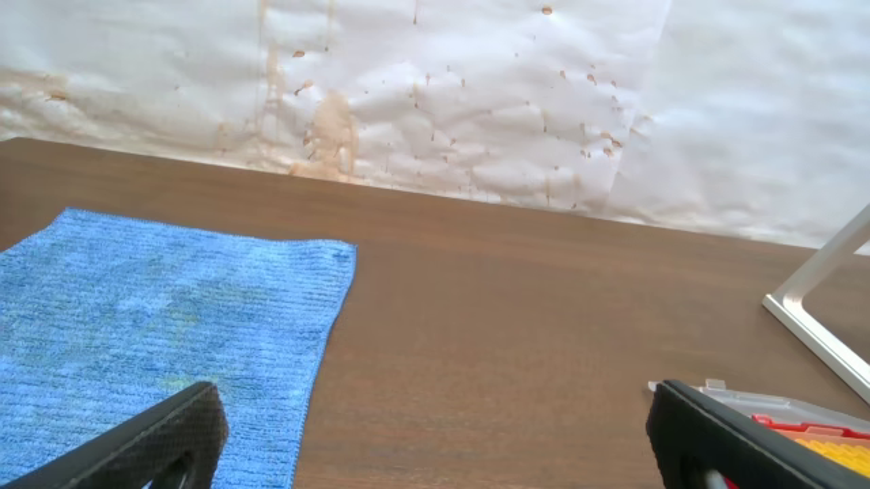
the tip box @ (795, 413) side relative to gripper (left/right): Right
wrist image vertical delta from the gripper axis to the tip box @ (795, 413): Down 19.8 cm
the tip box @ (795, 413) distance to camera: 34.5 cm
